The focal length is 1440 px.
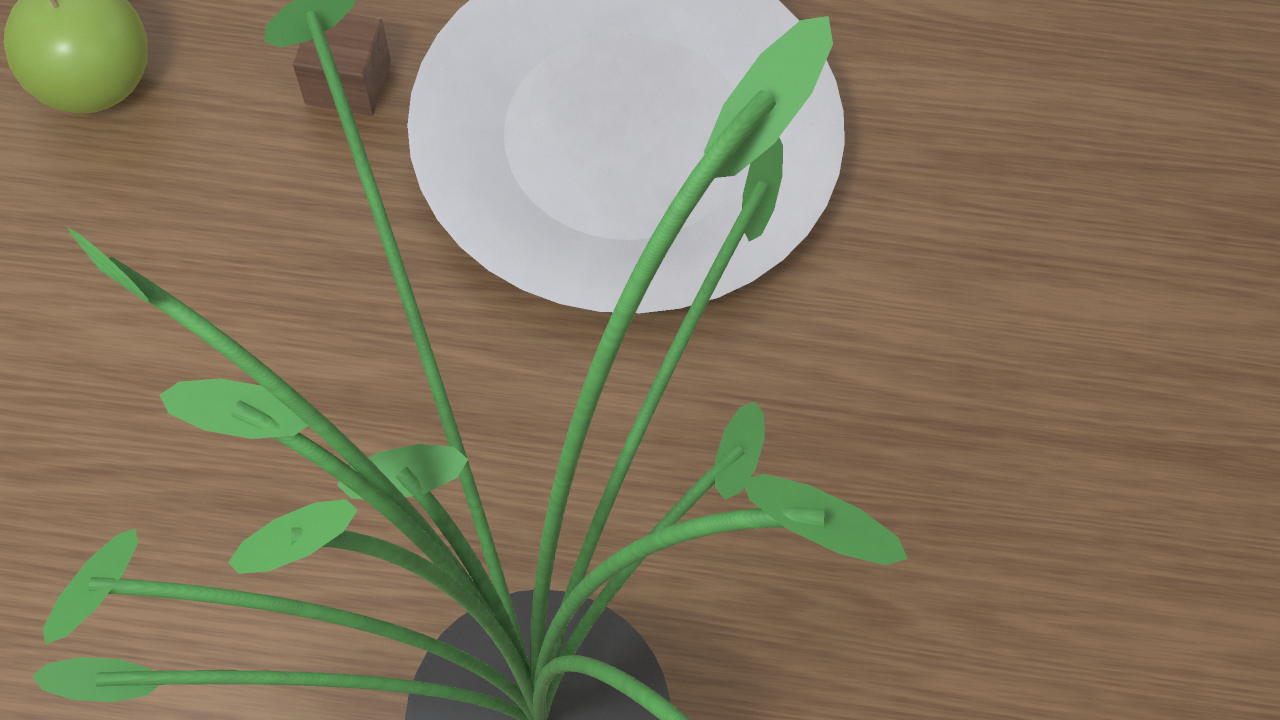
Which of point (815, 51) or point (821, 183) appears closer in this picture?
point (815, 51)

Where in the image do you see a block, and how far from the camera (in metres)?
(353, 63), 0.661 metres

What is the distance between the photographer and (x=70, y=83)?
64.5 centimetres

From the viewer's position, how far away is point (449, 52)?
0.687 meters

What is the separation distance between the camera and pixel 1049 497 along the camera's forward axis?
2.027 feet

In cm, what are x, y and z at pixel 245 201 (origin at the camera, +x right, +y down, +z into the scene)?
(-18.3, -7.3, 66.7)

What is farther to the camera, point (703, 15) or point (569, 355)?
point (703, 15)

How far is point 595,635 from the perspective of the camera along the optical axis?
50.4cm

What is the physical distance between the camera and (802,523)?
0.917ft

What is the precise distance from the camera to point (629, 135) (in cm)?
68.4

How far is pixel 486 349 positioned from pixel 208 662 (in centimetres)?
17.5

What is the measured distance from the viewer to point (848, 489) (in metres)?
0.617

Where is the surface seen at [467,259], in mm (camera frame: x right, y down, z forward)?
(-79, -46, 658)

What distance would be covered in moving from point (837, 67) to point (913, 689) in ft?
1.002

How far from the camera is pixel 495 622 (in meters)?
0.370

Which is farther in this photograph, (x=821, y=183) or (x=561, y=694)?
(x=821, y=183)

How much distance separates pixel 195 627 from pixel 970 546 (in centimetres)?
32.2

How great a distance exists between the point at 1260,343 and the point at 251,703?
0.466m
